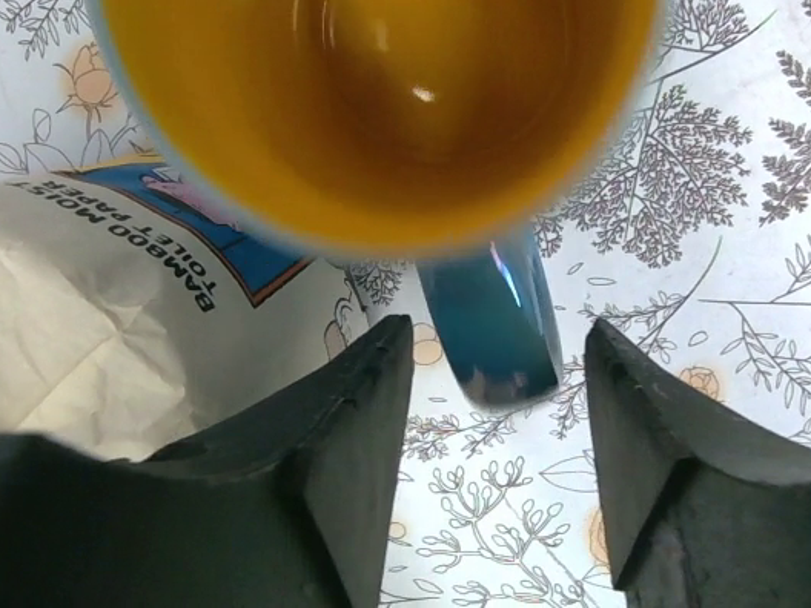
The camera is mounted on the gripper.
Query: How far apart sideways are the gripper tips and the crumpled paper packet at [20, 287], and in what direction?
Result: left 7.4 cm
Query: What's the spacing between the jaw tips and the handle at [496, 323]?
Result: 3.3 cm
